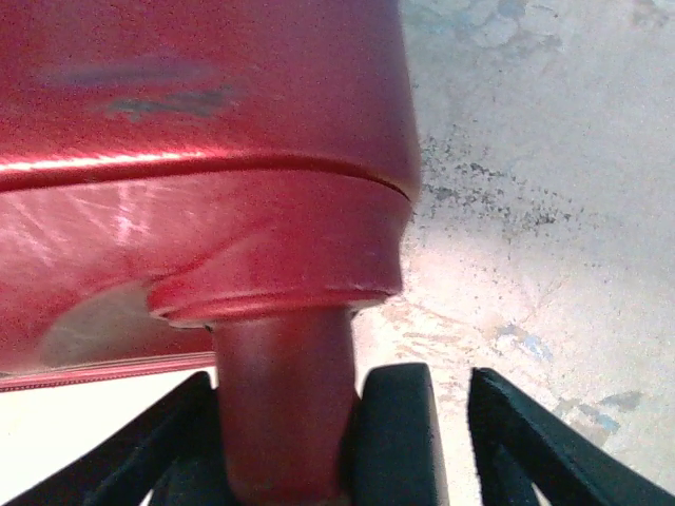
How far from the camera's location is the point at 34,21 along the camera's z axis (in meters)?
0.071

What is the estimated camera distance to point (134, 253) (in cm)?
7.5

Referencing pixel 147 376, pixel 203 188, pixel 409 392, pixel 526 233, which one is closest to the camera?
pixel 203 188

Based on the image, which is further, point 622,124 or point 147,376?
point 622,124

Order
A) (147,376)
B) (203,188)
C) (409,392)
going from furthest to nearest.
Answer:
(147,376) > (409,392) > (203,188)

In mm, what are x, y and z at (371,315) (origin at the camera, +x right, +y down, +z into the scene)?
(24, 46, 292)

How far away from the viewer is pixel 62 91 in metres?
0.068

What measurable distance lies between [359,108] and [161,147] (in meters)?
0.037

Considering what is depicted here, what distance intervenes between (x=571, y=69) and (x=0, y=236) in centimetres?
40.4

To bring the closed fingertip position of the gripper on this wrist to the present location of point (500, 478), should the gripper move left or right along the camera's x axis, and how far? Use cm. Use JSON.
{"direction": "right", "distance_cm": 3.1}

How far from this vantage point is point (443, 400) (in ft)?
0.940

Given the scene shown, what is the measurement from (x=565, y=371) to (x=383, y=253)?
27.9 cm

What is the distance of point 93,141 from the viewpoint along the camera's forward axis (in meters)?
0.067

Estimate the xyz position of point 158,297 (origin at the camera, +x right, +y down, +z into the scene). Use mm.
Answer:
(-34, 9, 79)

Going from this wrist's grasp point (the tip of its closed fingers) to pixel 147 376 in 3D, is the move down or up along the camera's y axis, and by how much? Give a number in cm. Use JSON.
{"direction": "down", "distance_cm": 5.1}

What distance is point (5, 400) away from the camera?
0.261m

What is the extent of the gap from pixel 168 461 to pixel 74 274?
3.9 cm

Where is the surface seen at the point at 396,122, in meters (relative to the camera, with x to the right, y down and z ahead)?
(0.012, -0.027, 0.087)

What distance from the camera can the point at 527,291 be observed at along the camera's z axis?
307mm

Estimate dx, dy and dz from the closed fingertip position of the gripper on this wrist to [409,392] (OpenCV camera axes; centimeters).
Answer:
(1.5, 0.0, -0.2)

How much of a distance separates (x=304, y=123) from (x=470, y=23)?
33.7cm

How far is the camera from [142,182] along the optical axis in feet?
0.229

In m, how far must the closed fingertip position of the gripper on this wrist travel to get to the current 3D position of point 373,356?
0.198

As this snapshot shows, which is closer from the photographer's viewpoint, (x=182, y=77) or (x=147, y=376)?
(x=182, y=77)

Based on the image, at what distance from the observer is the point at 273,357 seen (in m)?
0.078

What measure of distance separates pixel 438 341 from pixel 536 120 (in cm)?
19.6

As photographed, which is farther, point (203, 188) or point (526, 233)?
point (526, 233)
